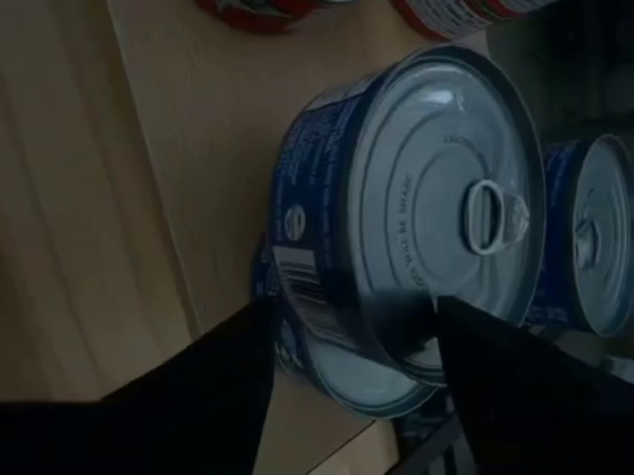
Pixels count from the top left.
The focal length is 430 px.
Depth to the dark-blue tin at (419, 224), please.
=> Approx. 4.1 inches.
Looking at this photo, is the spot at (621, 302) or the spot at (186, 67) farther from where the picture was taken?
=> The spot at (621, 302).
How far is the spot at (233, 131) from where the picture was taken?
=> Approx. 5.6 inches.
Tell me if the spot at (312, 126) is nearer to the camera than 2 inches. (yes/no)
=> No.
